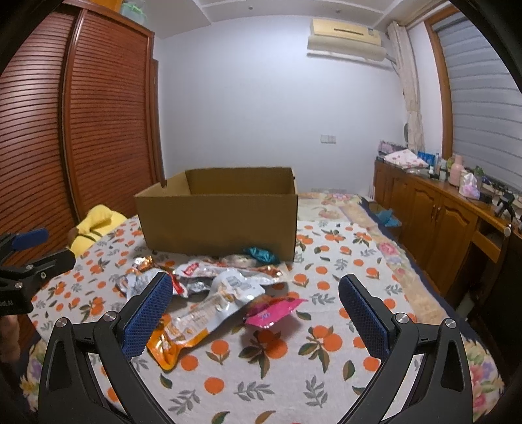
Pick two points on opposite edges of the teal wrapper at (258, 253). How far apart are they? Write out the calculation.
True size ≈ 5.8 cm
Edges: (247, 248), (278, 264)
Size in the image = √((278 - 247)² + (264 - 248)²) = 35 px
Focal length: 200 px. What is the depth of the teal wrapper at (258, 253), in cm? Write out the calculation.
Distance = focal length · true size / size in the image = 200 · 5.8 / 35 = 33.1 cm
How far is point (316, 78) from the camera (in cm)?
170.6
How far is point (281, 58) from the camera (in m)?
1.66
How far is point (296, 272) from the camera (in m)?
0.32
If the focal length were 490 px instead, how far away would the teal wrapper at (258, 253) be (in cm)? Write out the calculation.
Distance = focal length · true size / size in the image = 490 · 5.8 / 35 = 81.2 cm
